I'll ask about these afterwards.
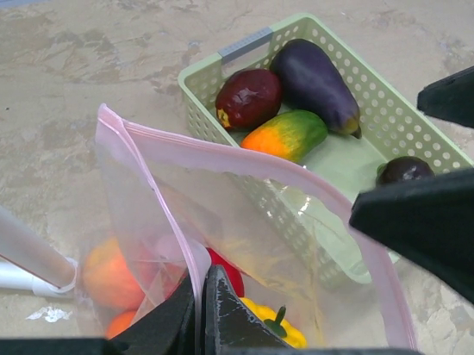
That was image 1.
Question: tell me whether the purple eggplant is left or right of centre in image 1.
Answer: Right

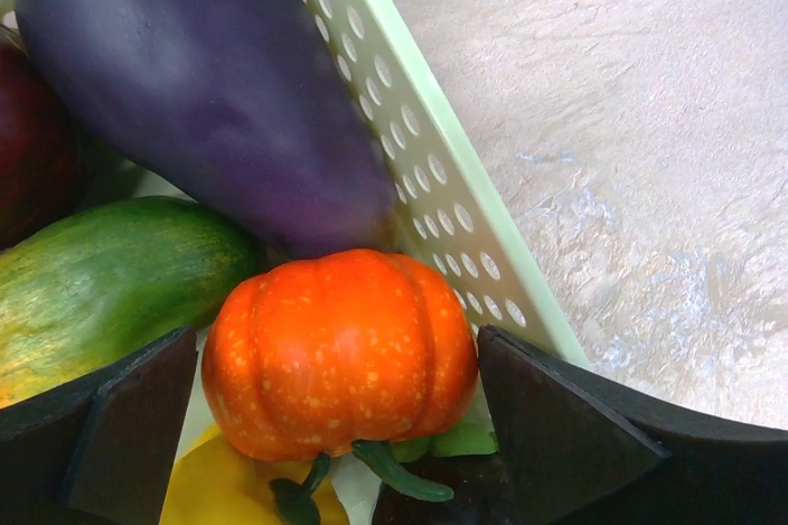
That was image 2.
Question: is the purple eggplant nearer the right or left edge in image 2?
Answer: Left

